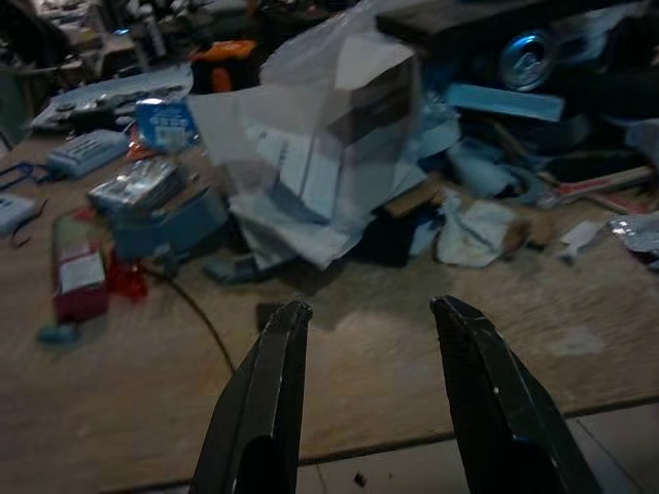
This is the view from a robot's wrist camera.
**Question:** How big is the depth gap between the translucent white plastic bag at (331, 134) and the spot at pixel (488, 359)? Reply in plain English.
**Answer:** Taking the spot at pixel (488, 359) as the reference, the translucent white plastic bag at (331, 134) is farther away by 29.3 cm.

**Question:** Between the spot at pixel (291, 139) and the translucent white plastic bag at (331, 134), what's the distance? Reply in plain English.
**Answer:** Measured in 3D, the distance from the spot at pixel (291, 139) to the translucent white plastic bag at (331, 134) is 4.1 cm.

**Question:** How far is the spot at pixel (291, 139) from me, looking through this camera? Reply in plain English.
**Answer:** Along the camera's viewing axis, the spot at pixel (291, 139) is 35.4 cm out.

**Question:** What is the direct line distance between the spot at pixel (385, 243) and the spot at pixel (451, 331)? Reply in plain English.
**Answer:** The distance of the spot at pixel (385, 243) from the spot at pixel (451, 331) is about 22.9 cm.

